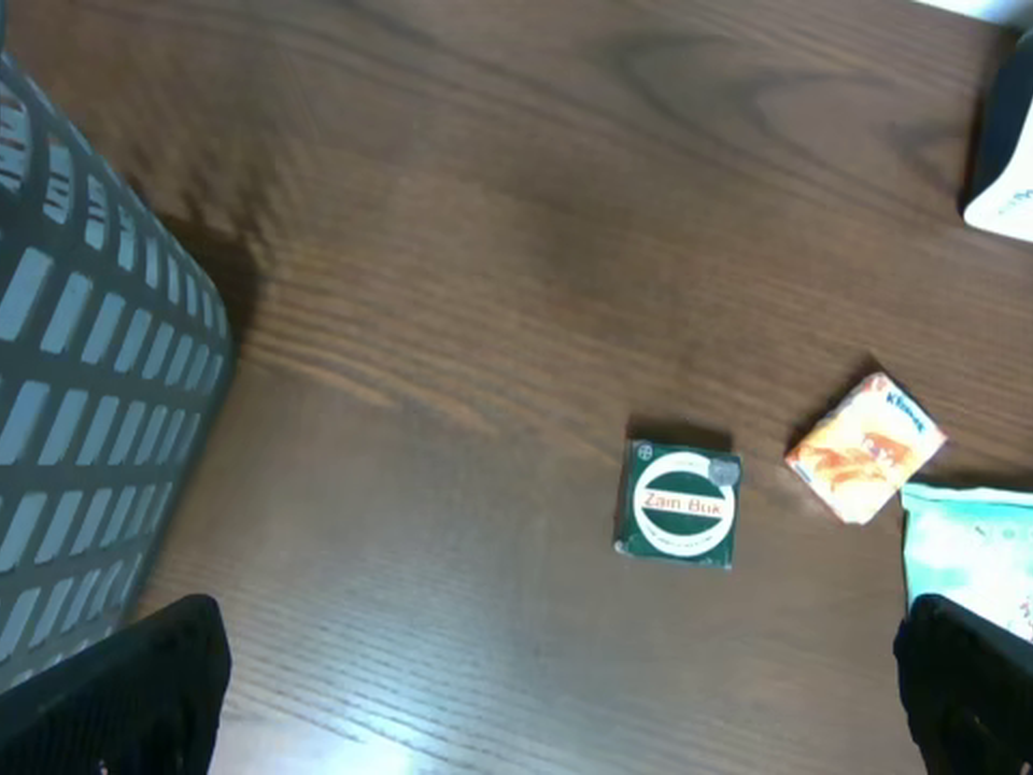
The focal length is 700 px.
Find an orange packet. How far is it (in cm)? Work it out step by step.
Pixel: (868, 444)
Edge pixels: (820, 494), (915, 403)
Apparent size = √((915 - 820)² + (494 - 403)²) = 132 px
Physical size ≈ 7.4 cm
Depth = focal length · physical size / apparent size = 700 · 7.4 / 132 = 39.2 cm
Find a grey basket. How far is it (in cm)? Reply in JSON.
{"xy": [50, 354], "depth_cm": 21.7}
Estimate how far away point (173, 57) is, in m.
0.430
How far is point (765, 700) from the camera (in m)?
0.395
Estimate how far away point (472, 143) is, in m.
0.433
